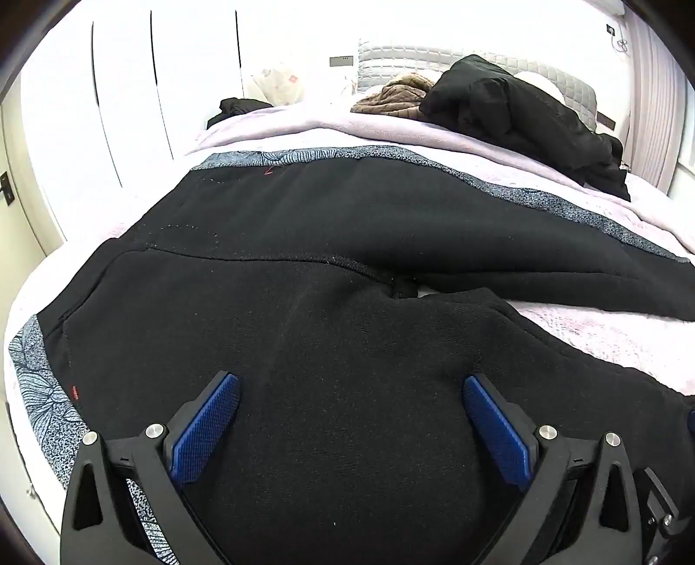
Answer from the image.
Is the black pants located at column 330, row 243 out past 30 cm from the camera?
No.
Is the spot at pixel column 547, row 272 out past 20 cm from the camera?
No.
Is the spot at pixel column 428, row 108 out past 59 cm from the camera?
No.
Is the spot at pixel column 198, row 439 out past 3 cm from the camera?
Yes.
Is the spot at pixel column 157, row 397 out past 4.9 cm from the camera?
Yes.
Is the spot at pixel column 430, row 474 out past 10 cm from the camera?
No.
